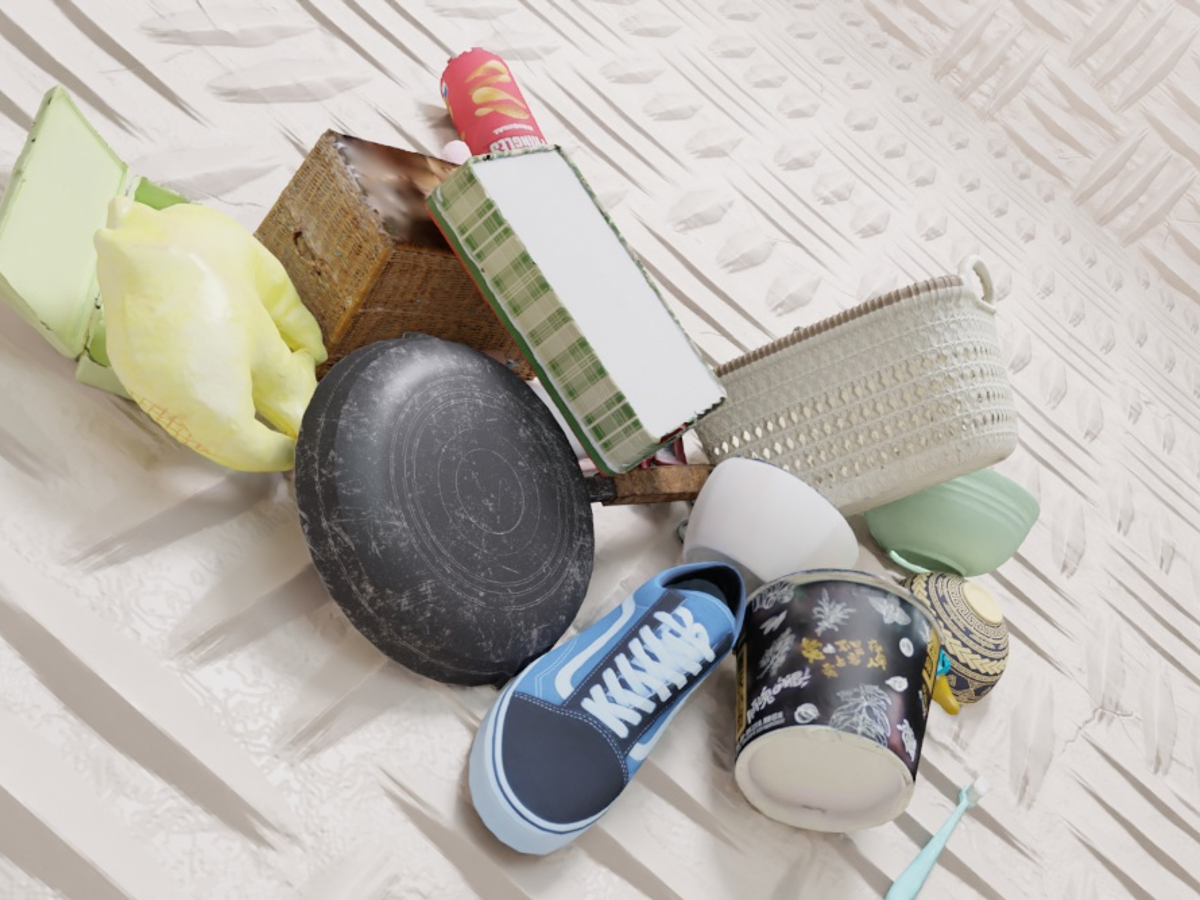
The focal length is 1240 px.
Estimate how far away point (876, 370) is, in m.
0.851
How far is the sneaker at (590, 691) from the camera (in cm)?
68.4
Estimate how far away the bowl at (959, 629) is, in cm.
98.6
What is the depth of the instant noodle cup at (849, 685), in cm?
75.3
